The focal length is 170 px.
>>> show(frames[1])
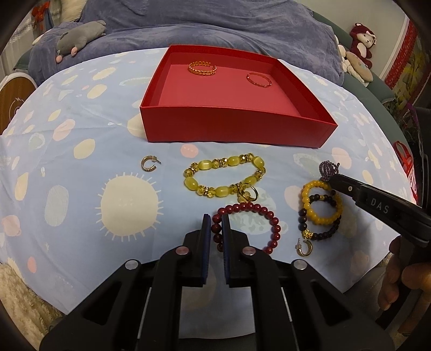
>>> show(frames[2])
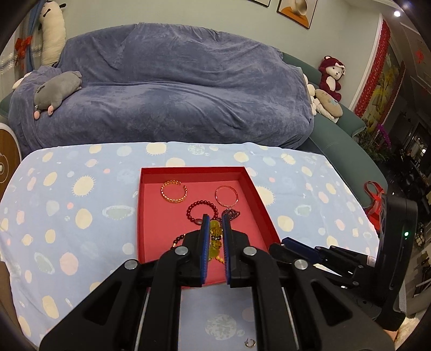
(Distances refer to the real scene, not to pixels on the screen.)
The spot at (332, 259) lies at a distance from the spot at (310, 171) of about 472 mm.
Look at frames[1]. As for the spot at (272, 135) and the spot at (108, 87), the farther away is the spot at (108, 87).
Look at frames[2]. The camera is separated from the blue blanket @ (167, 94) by 844 mm.
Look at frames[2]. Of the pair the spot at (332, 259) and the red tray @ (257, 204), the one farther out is the red tray @ (257, 204).
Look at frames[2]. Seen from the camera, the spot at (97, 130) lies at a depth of 693 mm.
